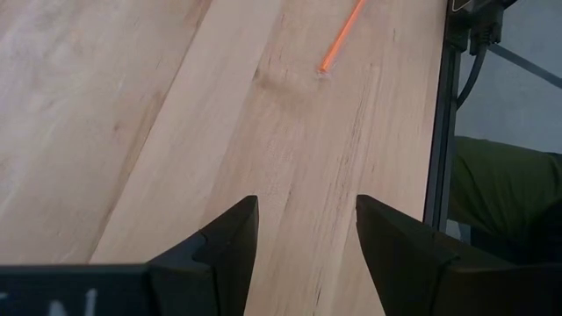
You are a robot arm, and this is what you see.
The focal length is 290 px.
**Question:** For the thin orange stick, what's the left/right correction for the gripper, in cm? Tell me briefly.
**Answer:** 3.0 cm to the right or so.

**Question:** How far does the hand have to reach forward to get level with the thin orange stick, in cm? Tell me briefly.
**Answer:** Something like 14.4 cm.

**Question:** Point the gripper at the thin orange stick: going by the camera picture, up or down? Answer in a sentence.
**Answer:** Shift up, then it points at the thin orange stick.

